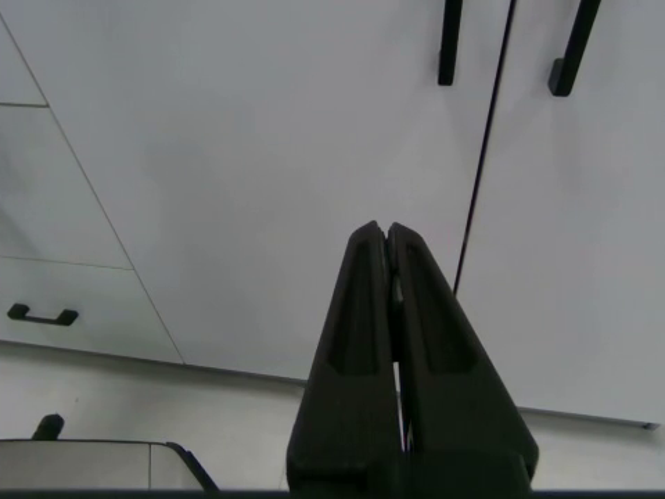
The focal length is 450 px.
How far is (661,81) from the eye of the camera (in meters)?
0.30

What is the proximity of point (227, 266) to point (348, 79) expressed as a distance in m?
0.27

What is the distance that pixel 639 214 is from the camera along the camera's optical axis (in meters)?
0.37

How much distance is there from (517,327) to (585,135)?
0.25 m

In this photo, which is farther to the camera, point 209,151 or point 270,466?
point 270,466

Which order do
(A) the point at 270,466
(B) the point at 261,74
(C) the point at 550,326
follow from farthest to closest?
1. (A) the point at 270,466
2. (C) the point at 550,326
3. (B) the point at 261,74

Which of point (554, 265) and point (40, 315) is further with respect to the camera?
point (40, 315)

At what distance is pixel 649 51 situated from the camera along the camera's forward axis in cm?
28.6

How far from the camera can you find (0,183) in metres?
0.51

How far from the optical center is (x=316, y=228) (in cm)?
45.6

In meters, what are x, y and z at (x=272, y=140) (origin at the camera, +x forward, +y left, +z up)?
(0.395, 0.052, 0.094)

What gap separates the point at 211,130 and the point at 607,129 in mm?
321

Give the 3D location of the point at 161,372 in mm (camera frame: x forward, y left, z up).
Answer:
(819, 304, -220)

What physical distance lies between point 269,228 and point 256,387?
0.41 m

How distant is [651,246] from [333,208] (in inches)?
11.51

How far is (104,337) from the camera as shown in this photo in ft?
2.32

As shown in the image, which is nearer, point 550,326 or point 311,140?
point 311,140

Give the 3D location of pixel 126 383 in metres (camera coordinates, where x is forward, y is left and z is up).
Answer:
(0.808, 0.361, -0.236)

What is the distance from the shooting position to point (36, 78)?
0.40 metres

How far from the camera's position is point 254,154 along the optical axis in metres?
0.41

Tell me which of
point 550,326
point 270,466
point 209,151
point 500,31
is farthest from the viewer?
point 270,466

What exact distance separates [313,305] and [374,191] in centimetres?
19.0

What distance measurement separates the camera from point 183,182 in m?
0.45
